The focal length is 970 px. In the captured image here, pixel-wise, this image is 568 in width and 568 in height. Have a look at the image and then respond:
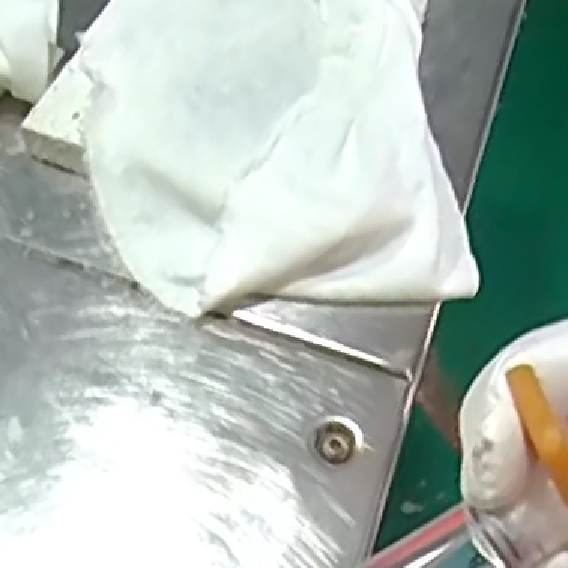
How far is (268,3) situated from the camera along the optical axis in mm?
430

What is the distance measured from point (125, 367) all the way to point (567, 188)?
1.289 m

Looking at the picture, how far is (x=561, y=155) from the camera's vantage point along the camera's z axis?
1.507 meters

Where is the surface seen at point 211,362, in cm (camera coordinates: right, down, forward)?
(-2.6, 2.8, 35.1)

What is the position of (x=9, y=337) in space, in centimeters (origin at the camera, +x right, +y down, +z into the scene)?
(-9.9, 1.9, 35.1)

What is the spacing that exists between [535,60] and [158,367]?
1.161 meters

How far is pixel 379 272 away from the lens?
36.8 centimetres

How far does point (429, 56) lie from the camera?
1.472ft

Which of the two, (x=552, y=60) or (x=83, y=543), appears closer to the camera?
(x=83, y=543)

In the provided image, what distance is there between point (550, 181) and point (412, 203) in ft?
3.964

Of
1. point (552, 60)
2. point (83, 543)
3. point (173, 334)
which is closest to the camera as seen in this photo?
point (83, 543)

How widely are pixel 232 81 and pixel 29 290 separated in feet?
0.395

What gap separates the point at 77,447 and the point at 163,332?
0.167 ft

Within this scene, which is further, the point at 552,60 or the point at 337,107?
the point at 552,60

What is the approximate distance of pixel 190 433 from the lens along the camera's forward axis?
33.6 cm

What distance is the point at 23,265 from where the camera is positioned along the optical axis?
0.368m

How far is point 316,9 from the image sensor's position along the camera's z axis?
42.2cm

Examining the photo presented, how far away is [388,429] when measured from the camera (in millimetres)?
348

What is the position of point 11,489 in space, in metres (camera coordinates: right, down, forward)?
(-0.090, 0.067, 0.321)

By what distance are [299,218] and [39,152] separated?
0.112 m

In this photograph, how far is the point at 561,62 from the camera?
1370mm

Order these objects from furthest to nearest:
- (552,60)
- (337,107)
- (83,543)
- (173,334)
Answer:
(552,60)
(337,107)
(173,334)
(83,543)

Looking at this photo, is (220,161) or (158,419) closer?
(158,419)
